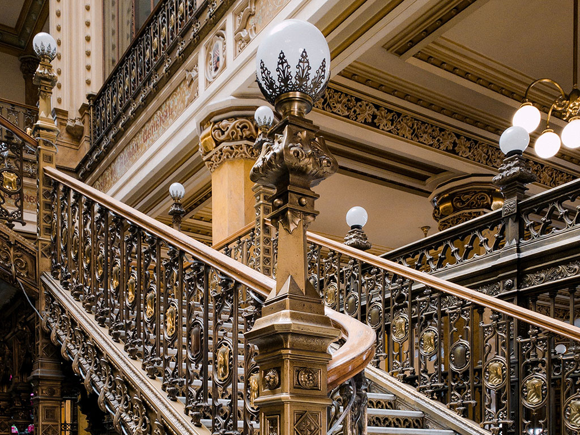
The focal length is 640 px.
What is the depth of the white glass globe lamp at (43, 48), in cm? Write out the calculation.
Endpoints: (44, 32), (44, 58)
Actual size ≈ 20.2 cm
Size in the image = 58 - 32 = 26 px
Distance from the camera = focal length * actual size / size in the image = 640 * 20.2 / 26 = 497.2 cm
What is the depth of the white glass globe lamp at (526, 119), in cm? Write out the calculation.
Endpoints: (530, 102), (519, 127)
Actual size ≈ 25.1 cm
Size in the image = sqrt((530 - 519)^2 + (127 - 102)^2) = 27 px
Distance from the camera = focal length * actual size / size in the image = 640 * 25.1 / 27 = 595.0 cm
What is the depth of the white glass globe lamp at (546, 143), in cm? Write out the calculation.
Endpoints: (556, 134), (538, 156)
Actual size ≈ 28.4 cm
Size in the image = sqrt((556 - 538)^2 + (156 - 134)^2) = 28 px
Distance from the camera = focal length * actual size / size in the image = 640 * 28.4 / 28 = 649.1 cm
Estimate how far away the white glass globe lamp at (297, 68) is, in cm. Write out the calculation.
Endpoints: (283, 20), (283, 99)
Actual size ≈ 24.1 cm
Size in the image = 99 - 20 = 79 px
Distance from the camera = focal length * actual size / size in the image = 640 * 24.1 / 79 = 195.2 cm
